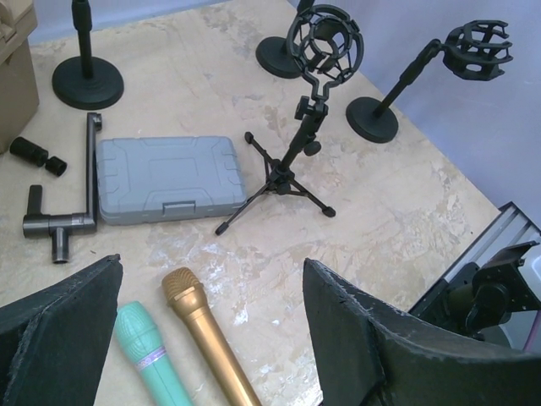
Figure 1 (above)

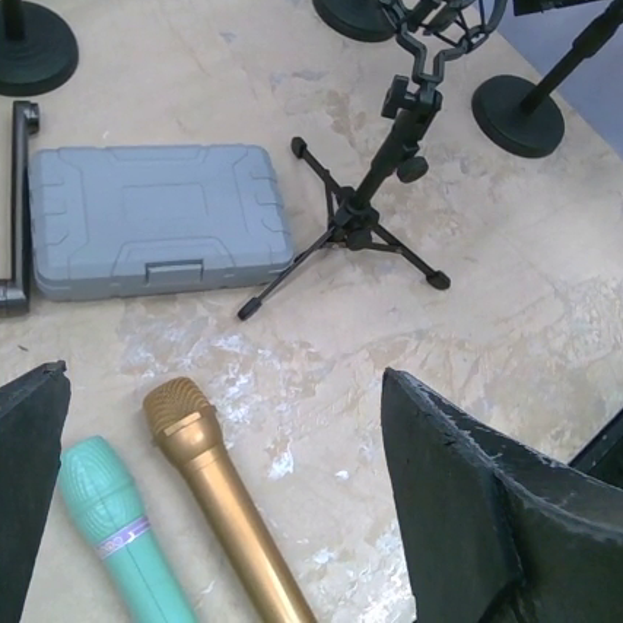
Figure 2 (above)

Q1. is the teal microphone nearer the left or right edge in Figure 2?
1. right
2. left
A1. 2

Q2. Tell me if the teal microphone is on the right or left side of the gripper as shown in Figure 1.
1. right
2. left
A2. 2

